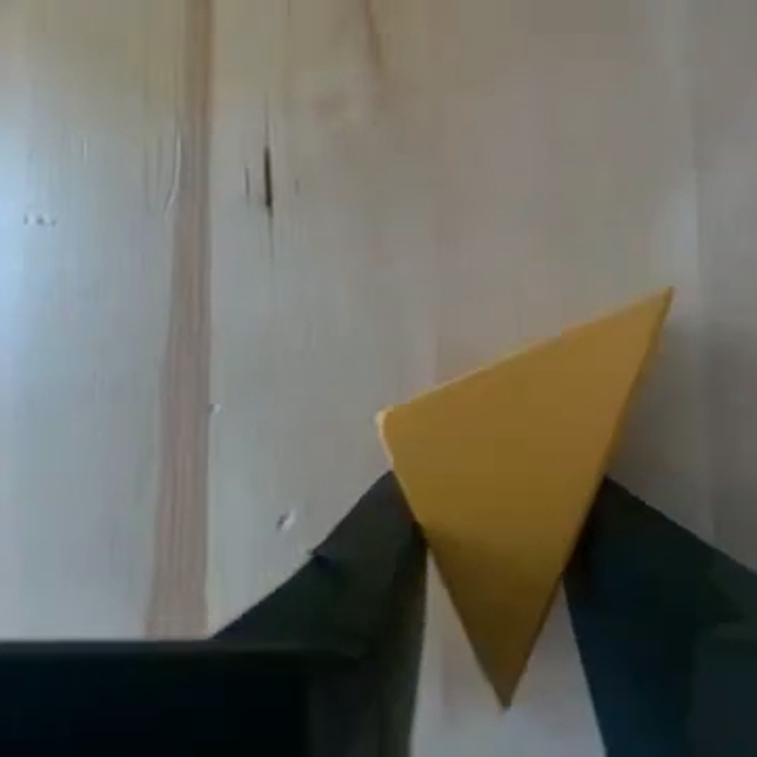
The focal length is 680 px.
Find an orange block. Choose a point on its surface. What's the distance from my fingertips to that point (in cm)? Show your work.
Where the fingertips would meet: at (494, 504), depth ≈ 11.0 cm
Orange block: at (499, 442), depth ≈ 8.4 cm
Forward = object depth - fingertip depth = 8.4 - 11.0 = -2.6 cm
Right of the fingertips ≈ -0.2 cm
Down from the fingertips ≈ -1.2 cm
Distance = √(forward² + right² + down²) = √((-2.6)² + (-0.2)² + (-1.2)²) = 2.9 cm
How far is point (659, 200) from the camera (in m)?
0.112
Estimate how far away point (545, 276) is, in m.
0.116
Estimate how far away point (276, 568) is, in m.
0.123
